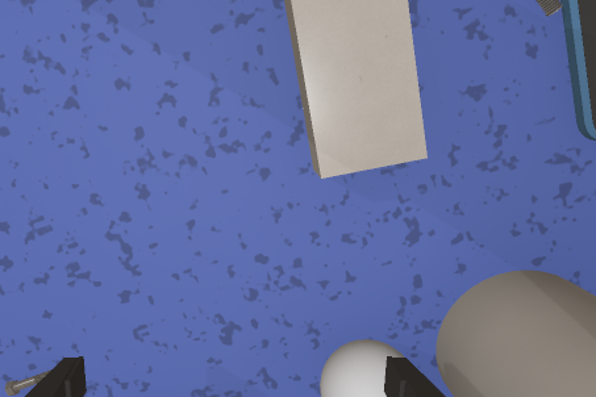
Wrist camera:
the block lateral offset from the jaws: Right 4.2 cm.
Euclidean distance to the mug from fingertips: 10.3 cm.
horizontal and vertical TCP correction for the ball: Right 4.7 cm, down 1.1 cm.
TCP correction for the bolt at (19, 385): Left 10.0 cm, down 3.3 cm.
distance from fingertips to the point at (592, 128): 16.6 cm.
